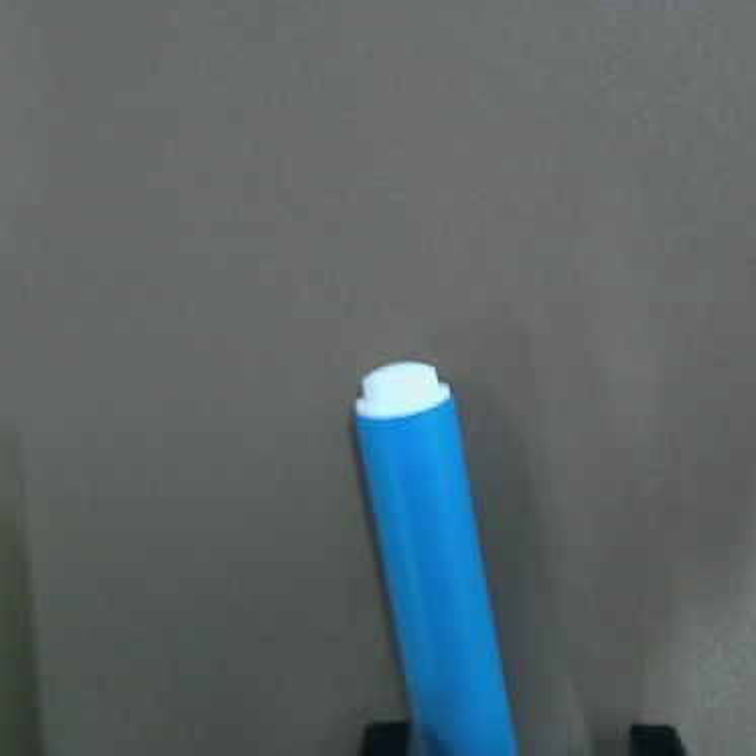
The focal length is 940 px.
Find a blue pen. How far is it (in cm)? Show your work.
Pixel: (408, 430)
Endpoints: (386, 572), (479, 554)
Size in the image = √((479 − 386)² + (572 − 554)²) = 95 px
Physical size ≈ 1.5 cm
Distance = focal length × physical size ÷ size in the image = 940 × 1.5 ÷ 95 = 14.8 cm
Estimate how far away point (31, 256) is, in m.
0.16
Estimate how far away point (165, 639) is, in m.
0.16
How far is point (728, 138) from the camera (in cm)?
15.2
